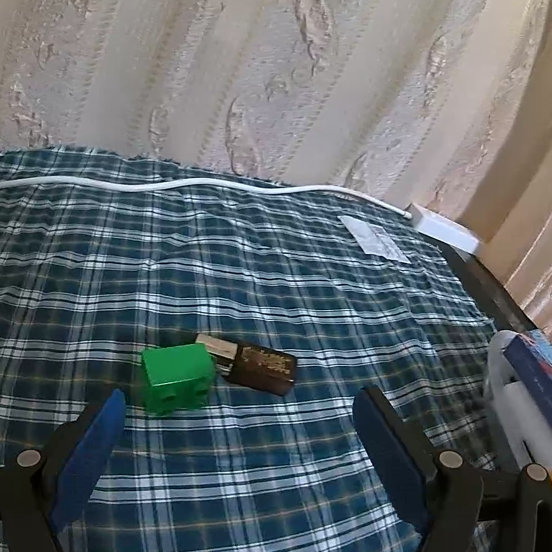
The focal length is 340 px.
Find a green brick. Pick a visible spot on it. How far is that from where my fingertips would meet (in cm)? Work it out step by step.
Where the fingertips would meet: at (236, 385), depth ~ 13.1 cm
Green brick: at (176, 375), depth ~ 14.6 cm
Ahead = object depth - fingertip depth = 14.6 - 13.1 = 1.5 cm
Right of the fingertips ~ -2.6 cm
Down from the fingertips ~ 0.0 cm
Straight-line distance = sqrt(ahead**2 + right**2 + down**2) = sqrt(1.5**2 + (-2.6)**2 + 0.0**2) = 3.0 cm
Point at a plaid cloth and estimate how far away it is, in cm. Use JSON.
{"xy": [243, 519], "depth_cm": 13.2}
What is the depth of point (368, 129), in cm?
35.6
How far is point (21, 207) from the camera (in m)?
0.24
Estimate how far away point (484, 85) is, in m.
0.30
